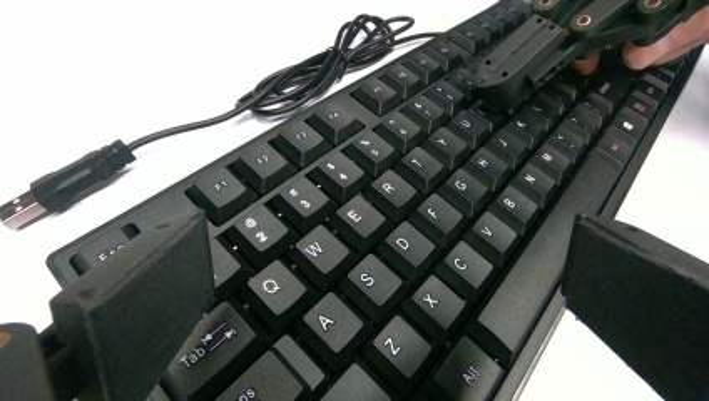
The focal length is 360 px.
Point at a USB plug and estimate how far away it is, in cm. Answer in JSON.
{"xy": [66, 186], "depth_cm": 13.1}
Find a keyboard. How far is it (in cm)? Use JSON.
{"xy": [392, 209], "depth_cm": 13.5}
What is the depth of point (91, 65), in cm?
18.2
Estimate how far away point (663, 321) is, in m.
0.064
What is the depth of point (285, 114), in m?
0.181
